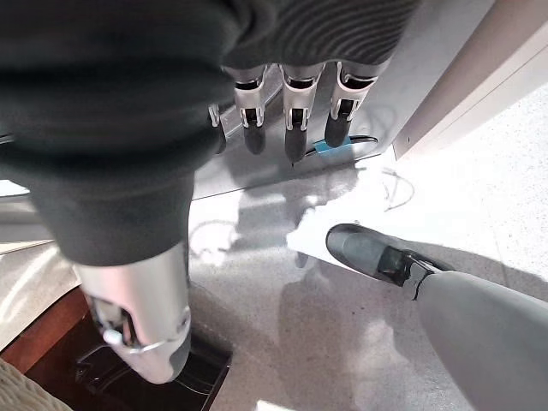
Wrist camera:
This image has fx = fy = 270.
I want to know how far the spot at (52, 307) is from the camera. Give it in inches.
The spot at (52, 307) sits about 17.1 inches away.
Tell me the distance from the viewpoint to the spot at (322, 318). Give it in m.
Roughly 0.484 metres from the viewpoint.
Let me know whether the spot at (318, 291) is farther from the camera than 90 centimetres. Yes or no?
no
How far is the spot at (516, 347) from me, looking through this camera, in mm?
About 153 millimetres from the camera.
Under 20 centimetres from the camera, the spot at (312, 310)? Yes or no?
no
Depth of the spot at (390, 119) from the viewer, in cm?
Looks like 29.9 centimetres.
